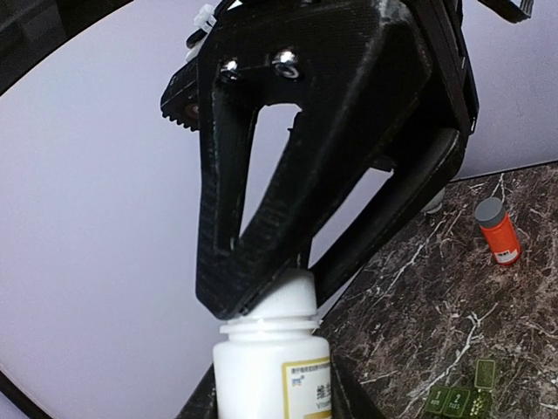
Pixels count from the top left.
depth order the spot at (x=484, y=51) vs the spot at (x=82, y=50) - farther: The spot at (x=82, y=50)
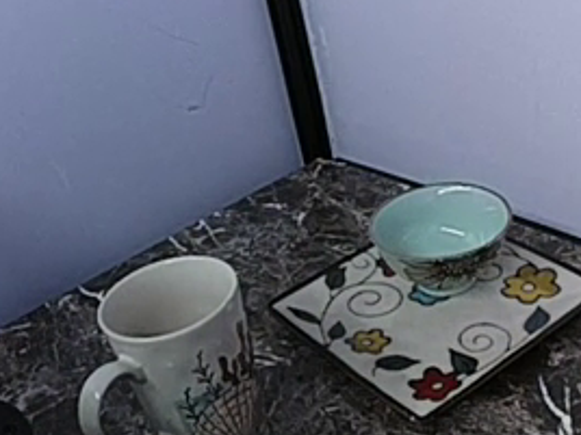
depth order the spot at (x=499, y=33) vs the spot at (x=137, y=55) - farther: The spot at (x=137, y=55)
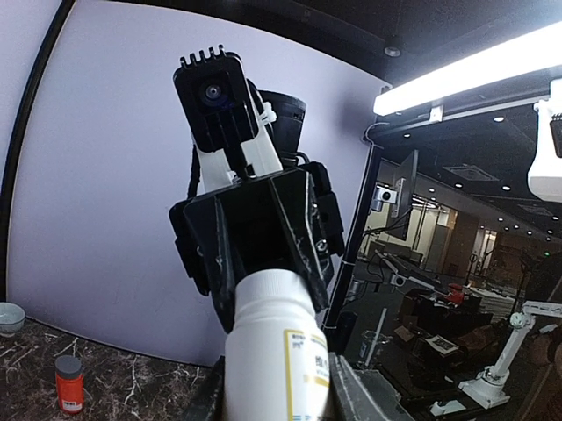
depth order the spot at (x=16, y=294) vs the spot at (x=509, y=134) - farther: The spot at (x=509, y=134)
